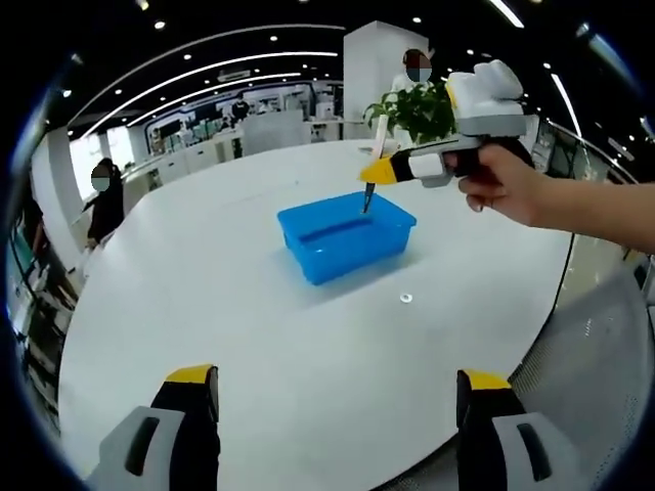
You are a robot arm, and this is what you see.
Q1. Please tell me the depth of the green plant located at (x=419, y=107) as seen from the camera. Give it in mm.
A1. 489 millimetres.

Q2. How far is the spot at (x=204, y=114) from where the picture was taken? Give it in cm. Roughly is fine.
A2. 347 centimetres.

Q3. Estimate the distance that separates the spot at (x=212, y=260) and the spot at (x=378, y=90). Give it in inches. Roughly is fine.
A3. 127 inches.

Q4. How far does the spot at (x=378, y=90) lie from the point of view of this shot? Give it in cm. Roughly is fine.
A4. 227 centimetres.

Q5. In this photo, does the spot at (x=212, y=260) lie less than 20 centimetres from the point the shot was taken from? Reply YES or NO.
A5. NO.

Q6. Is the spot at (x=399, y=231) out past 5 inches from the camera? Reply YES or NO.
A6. YES.

